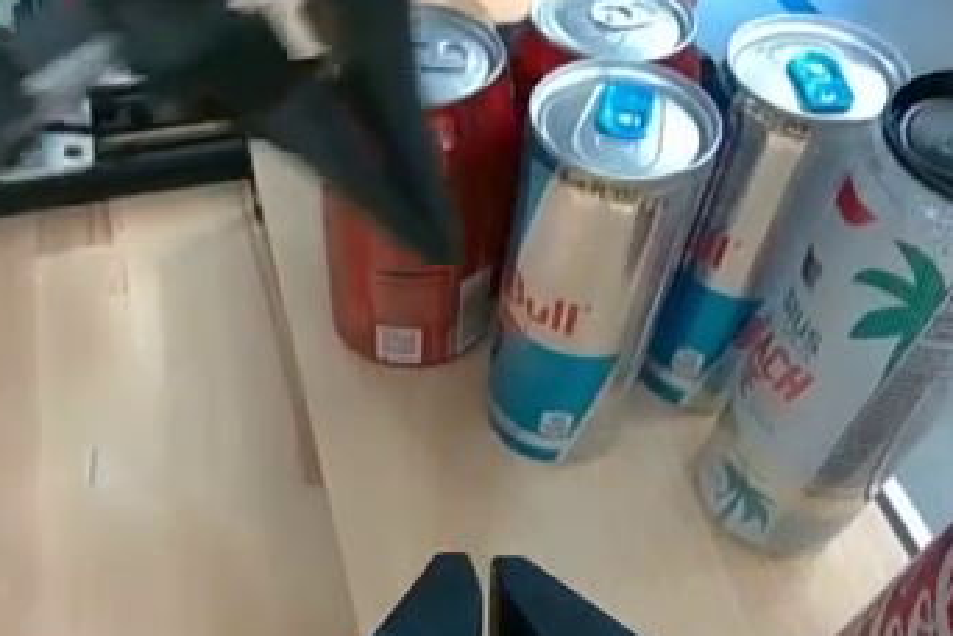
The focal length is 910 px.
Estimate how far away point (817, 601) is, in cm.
30.6
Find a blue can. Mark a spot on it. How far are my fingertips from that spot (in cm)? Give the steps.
Where the fingertips would meet: at (501, 600), depth ≈ 10.9 cm
Blue can: at (628, 124), depth ≈ 24.0 cm
Ahead = object depth - fingertip depth = 24.0 - 10.9 = 13.1 cm
Right of the fingertips ≈ 4.6 cm
Down from the fingertips ≈ -10.3 cm
Distance = √(ahead² + right² + down²) = √(13.1² + 4.6² + (-10.3)²) = 17.3 cm
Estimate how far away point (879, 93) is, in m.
0.249
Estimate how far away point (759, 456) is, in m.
0.283
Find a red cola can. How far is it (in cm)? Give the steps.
Position in the image: (608, 12)
Opposite edges: (515, 40), (695, 17)
Apparent span = √((695 - 515)² + (40 - 17)²) = 181 px
True span ≈ 5.9 cm
Depth = focal length · true span / apparent span = 910 · 5.9 / 181 = 29.7 cm
